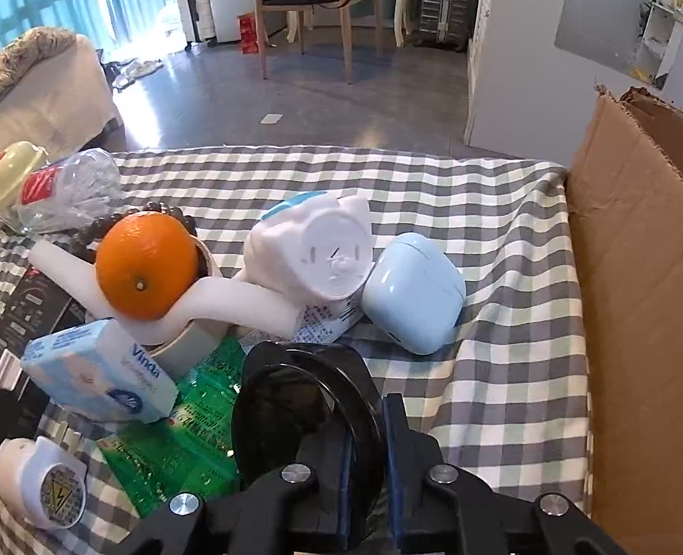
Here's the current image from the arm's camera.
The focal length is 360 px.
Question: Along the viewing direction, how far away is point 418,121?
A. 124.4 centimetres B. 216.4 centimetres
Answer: A

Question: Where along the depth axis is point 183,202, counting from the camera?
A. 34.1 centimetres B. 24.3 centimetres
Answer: B

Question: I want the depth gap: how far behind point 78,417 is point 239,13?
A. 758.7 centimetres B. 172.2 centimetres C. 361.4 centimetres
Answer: B

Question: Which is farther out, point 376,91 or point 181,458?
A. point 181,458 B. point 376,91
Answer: B

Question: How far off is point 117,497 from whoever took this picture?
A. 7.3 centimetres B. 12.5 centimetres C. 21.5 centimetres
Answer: B

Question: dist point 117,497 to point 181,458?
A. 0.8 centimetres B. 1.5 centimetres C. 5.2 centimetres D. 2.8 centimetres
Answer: C

